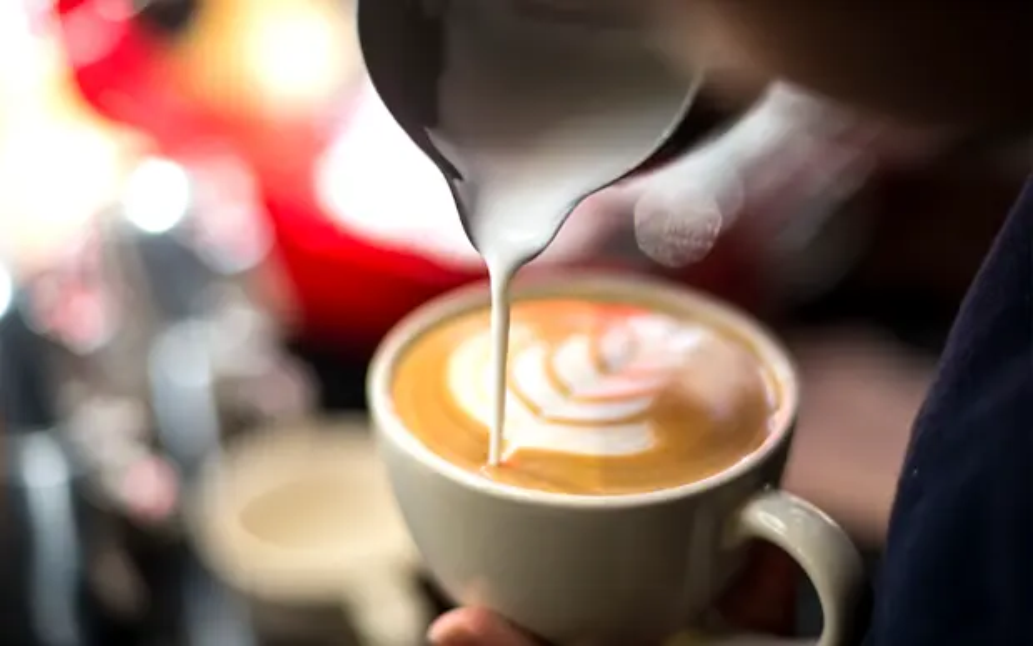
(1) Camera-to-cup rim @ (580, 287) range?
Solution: Maybe 510 millimetres.
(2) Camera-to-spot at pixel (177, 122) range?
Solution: Maybe 687 millimetres.
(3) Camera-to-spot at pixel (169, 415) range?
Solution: Maybe 640 millimetres.
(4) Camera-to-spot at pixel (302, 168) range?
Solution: Maybe 693 millimetres.
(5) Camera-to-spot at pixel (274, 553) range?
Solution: Maybe 603 millimetres.
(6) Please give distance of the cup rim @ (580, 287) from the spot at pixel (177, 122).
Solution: 224 millimetres or so.
